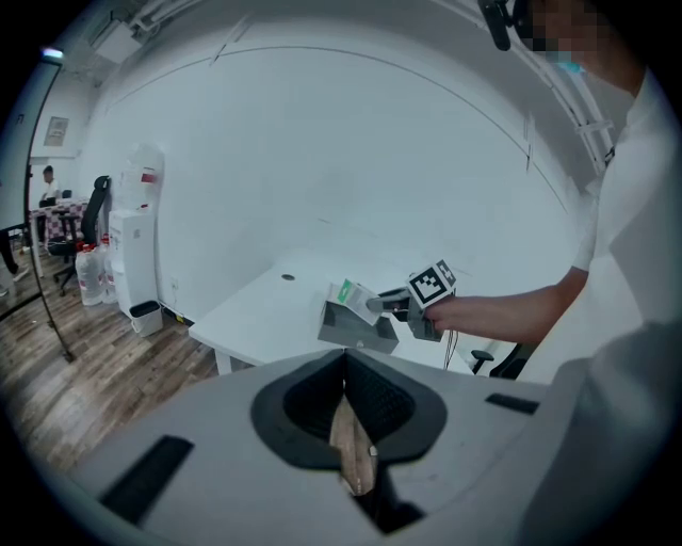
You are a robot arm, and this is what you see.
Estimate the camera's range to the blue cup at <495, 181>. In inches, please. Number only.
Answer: Not in this picture
Find the distance between the container at <357, 334> and the camera. In inches, please. Number only.
Answer: 16.4
